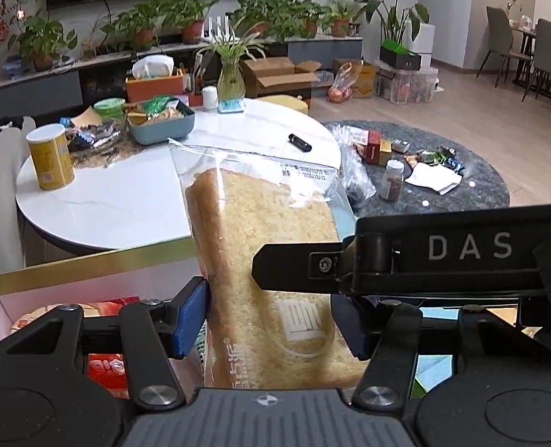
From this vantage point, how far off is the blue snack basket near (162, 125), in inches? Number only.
32.3
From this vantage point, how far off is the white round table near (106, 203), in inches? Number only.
25.0
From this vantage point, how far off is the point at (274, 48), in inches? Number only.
89.2
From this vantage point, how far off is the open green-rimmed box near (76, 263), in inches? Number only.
10.7
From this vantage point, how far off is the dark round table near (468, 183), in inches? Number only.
35.4
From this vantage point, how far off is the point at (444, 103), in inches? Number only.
106.2
